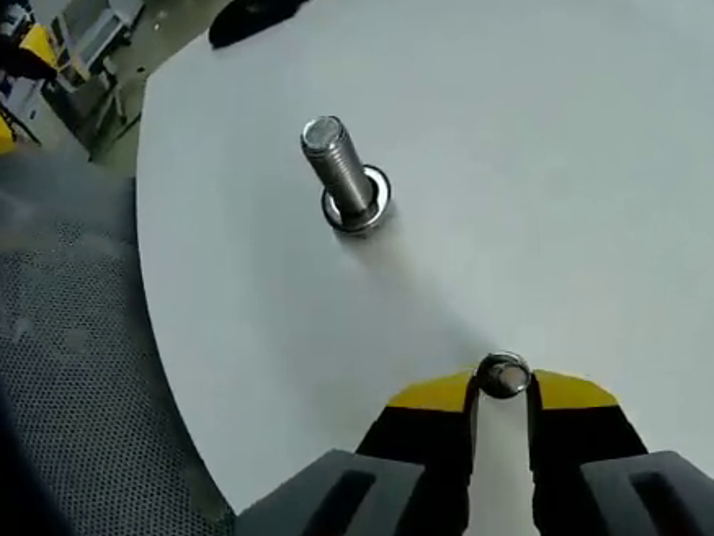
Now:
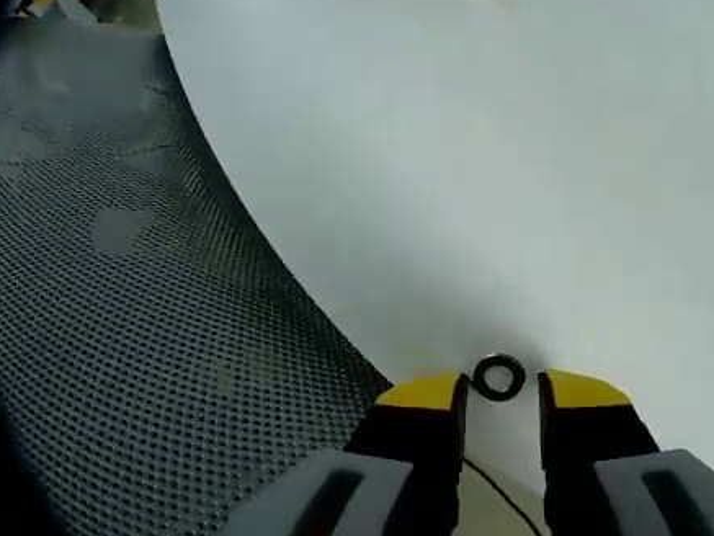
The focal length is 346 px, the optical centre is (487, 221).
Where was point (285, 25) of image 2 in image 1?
[256, 352]
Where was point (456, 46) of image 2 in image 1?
hidden
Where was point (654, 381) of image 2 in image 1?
out of view
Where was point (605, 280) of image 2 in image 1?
out of view
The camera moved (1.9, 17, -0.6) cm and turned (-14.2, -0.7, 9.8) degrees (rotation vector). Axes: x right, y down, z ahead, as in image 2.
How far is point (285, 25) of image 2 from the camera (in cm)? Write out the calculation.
Match in image 1: (256, 352)
Lens distortion: too large to triangulate
Depth ≈ 16.0 cm
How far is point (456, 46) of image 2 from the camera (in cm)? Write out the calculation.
Match in image 1: hidden, so can't triangulate
Depth ≈ 15.1 cm
